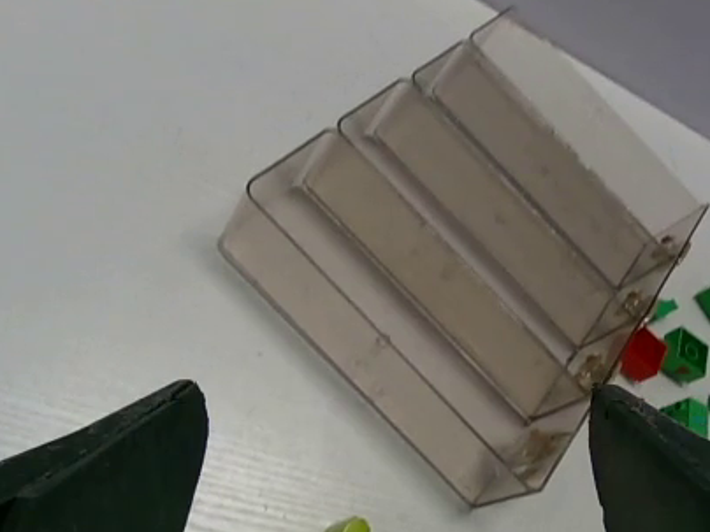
How far away does the spot at (526, 174) sit from the point where this was shot?
(a) 12.7 inches (b) 21.8 inches
b
i need the depth for the spot at (232, 301)
(a) 10.0 inches (b) 15.9 inches
b
Find which of the spot at (174, 74) and the spot at (587, 137) lies farther from the camera.
(a) the spot at (174, 74) (b) the spot at (587, 137)
b
Does the spot at (78, 185) or the spot at (536, 62) sit farther from the camera?
(a) the spot at (78, 185) (b) the spot at (536, 62)
b
Give me the range from the camera to the spot at (563, 497).
(a) 4.2 inches (b) 8.5 inches (c) 17.1 inches
c
how far away is the spot at (526, 174) from the spot at (78, 185)
(a) 6.5 inches (b) 13.0 inches
b
Length of the straight line joining the spot at (563, 497) and the spot at (174, 74)?
(a) 6.9 inches (b) 14.6 inches (c) 3.2 inches
b
Could you work out the distance between the spot at (587, 137) and the spot at (536, 62)?
(a) 7.3 inches (b) 3.0 inches (c) 4.7 inches (d) 1.9 inches
b
